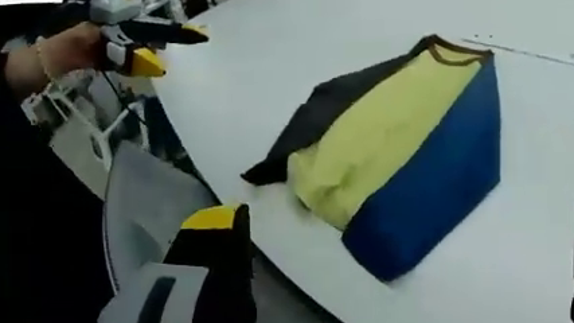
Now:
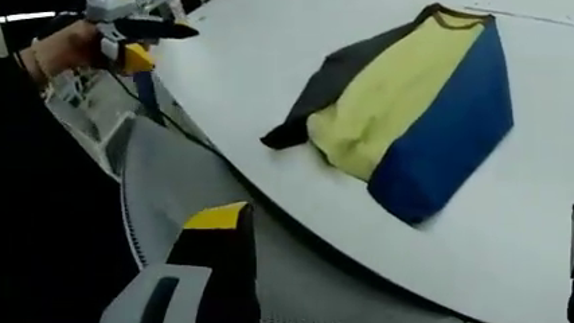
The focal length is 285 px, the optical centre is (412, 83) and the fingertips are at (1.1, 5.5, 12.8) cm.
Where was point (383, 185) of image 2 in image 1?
[358, 238]
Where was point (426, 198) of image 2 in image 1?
[402, 254]
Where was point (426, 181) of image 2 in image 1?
[403, 235]
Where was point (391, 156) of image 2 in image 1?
[369, 209]
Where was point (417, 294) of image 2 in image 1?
out of view
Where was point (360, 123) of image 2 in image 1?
[341, 169]
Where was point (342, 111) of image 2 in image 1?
[322, 154]
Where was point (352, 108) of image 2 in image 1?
[334, 151]
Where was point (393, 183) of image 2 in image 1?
[368, 237]
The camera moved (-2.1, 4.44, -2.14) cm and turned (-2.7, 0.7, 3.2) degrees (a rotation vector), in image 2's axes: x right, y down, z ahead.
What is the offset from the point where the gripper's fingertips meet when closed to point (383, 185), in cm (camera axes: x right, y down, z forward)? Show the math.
Same point in image 1: (358, 238)
Lens distortion: too large to triangulate
Estimated depth ≈ 29.4 cm
Right of the camera ≈ -3.2 cm
Down from the camera ≈ 11.0 cm
Offset = (right, down, depth) − fingertips = (-3.2, 11.0, 29.4) − (1.1, 5.5, 12.8) = (-4.3, 5.5, 16.6) cm
Is that point where the fingertips would close? no
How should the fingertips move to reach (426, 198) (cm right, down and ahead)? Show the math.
Same point in image 1: (402, 254)
Lens distortion: too large to triangulate
Estimated depth ≈ 27.5 cm
Right of the camera ≈ 1.4 cm
Down from the camera ≈ 11.8 cm
Offset = (right, down, depth) − fingertips = (1.4, 11.8, 27.5) − (1.1, 5.5, 12.8) = (0.3, 6.3, 14.7) cm
Is that point where the fingertips would close? no
